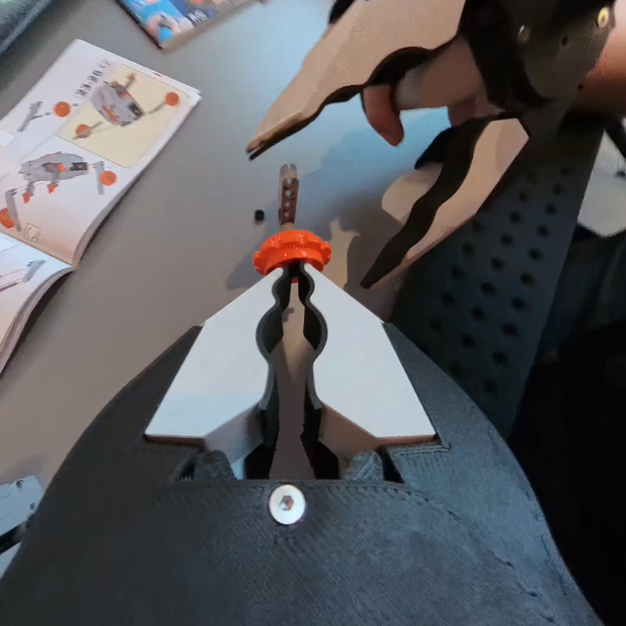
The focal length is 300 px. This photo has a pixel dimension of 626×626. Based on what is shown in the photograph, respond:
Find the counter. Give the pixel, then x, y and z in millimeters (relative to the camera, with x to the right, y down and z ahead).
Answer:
[209,34], at (-99, -265, 263)

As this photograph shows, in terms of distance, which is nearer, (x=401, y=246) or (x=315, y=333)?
(x=315, y=333)

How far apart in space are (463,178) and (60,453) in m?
0.285

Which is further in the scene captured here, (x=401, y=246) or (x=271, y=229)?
(x=271, y=229)

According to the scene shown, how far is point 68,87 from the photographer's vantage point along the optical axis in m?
0.236

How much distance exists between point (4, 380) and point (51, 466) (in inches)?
2.63

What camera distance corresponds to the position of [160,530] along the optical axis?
0.048 m

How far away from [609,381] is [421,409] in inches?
8.00

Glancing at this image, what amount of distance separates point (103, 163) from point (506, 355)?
333 millimetres

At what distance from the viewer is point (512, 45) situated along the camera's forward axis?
123 millimetres

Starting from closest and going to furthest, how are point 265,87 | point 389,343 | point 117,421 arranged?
point 117,421, point 389,343, point 265,87

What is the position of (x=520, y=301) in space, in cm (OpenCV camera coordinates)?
(14.7, -1.0, 22.3)

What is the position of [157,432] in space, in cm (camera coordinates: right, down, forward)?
(-3.4, 2.6, 6.5)

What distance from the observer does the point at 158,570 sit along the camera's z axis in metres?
0.045

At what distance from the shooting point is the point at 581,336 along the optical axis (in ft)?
0.716

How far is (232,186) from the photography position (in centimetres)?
23.8

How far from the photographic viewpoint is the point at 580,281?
0.810ft

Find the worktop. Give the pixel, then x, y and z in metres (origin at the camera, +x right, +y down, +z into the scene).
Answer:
(186, 247), at (-0.099, -0.052, 0.225)

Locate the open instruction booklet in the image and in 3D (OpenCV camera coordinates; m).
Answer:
(66,154), at (-0.198, -0.128, 0.221)

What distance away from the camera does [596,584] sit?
21.0 centimetres
